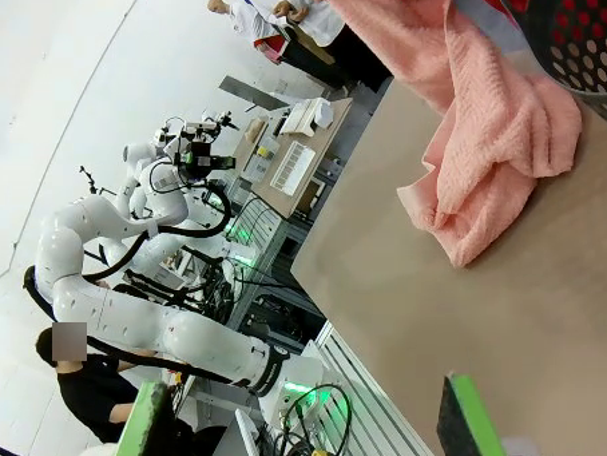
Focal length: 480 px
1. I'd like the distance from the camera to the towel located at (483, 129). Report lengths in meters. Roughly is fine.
0.6
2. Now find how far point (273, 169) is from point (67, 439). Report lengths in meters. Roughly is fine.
2.1
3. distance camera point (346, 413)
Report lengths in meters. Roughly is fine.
1.0
